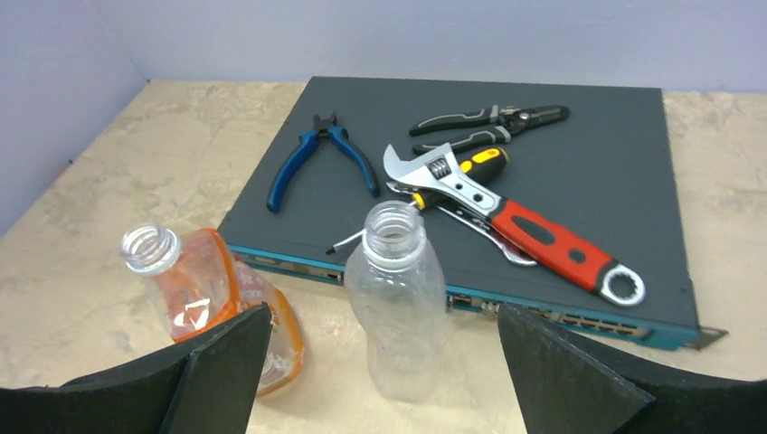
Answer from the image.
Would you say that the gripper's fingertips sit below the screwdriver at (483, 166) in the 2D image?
yes
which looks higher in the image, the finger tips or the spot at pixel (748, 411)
the finger tips
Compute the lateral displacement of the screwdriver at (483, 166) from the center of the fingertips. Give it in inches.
3.7 in right
